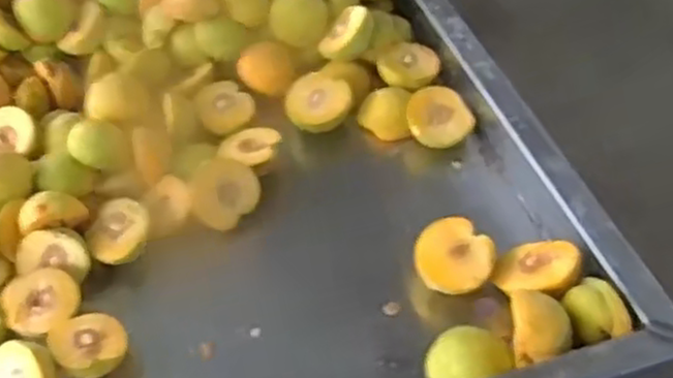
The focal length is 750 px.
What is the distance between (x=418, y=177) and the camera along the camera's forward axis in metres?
0.752

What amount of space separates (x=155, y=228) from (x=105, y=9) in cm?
28.8

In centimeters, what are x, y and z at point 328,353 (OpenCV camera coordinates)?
(-0.7, 13.2, 58.9)

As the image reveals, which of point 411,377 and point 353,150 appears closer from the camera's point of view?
point 411,377

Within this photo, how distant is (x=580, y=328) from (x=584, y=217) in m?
0.097

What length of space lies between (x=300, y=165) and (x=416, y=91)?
0.446ft

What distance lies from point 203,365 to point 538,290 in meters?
0.267

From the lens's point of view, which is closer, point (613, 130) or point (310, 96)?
point (310, 96)

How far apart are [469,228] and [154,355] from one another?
27.8 cm

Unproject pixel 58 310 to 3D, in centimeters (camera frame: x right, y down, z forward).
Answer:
(-23.0, 10.0, 59.6)

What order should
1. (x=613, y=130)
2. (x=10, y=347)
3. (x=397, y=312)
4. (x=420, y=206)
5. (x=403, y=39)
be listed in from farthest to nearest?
1. (x=613, y=130)
2. (x=403, y=39)
3. (x=420, y=206)
4. (x=397, y=312)
5. (x=10, y=347)

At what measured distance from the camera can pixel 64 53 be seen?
804 millimetres

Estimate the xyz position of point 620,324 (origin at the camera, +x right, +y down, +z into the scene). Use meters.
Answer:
(0.203, 0.099, 0.550)

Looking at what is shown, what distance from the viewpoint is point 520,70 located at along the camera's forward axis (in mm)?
1460

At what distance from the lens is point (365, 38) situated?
0.766 m

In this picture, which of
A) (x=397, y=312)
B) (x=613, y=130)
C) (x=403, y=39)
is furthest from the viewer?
(x=613, y=130)

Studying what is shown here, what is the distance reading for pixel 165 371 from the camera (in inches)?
23.00

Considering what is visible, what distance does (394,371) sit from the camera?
582mm

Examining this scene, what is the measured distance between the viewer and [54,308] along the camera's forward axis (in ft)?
1.955

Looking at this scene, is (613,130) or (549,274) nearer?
(549,274)

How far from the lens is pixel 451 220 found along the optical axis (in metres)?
0.627

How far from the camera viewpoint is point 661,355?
20.65 inches

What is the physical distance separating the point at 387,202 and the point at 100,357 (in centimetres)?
31.4
